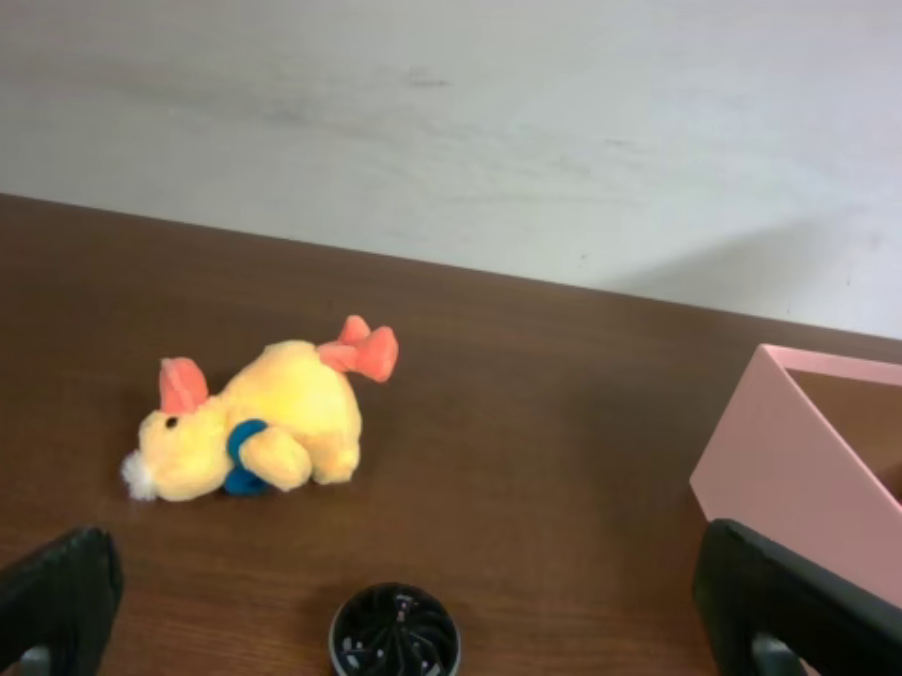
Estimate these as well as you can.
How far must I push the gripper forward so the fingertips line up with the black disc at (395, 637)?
3.6 in in the pointing direction.

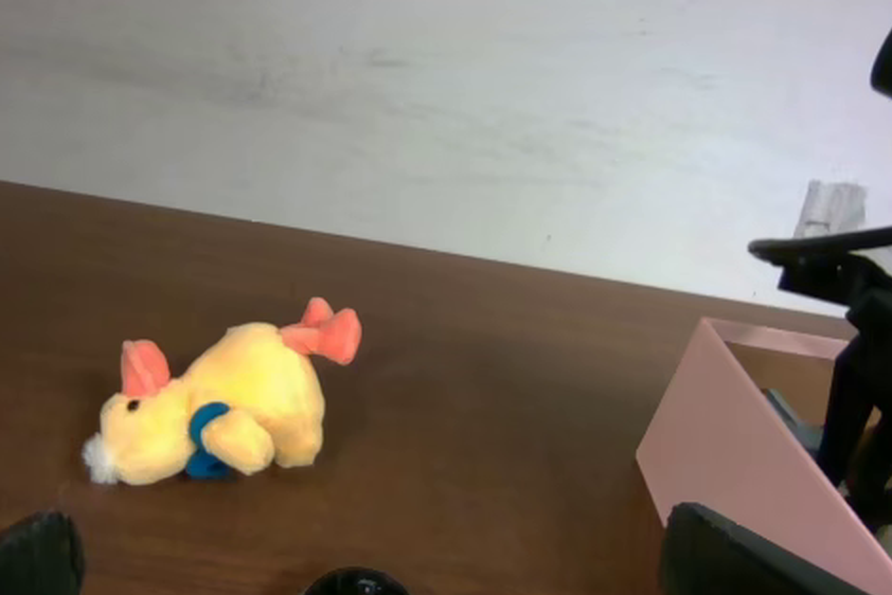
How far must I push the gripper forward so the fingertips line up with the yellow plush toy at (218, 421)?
6.7 in in the pointing direction.

